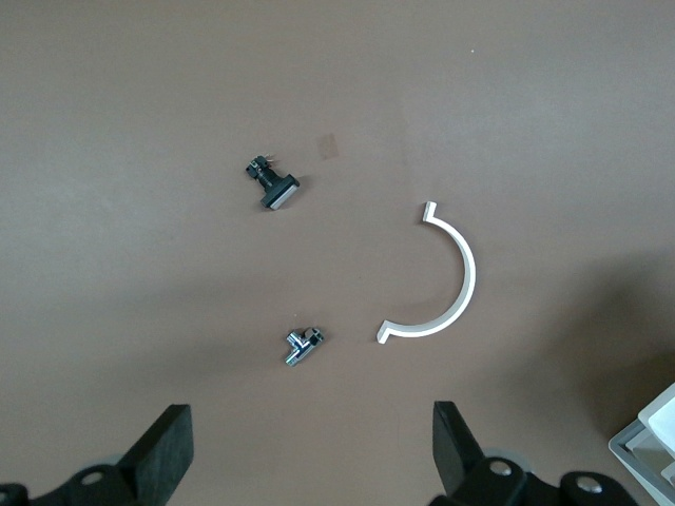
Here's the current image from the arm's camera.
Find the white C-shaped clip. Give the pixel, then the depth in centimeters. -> (469, 276), 53 cm
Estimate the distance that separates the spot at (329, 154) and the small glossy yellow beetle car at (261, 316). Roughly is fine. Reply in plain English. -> I can't spot any small glossy yellow beetle car.
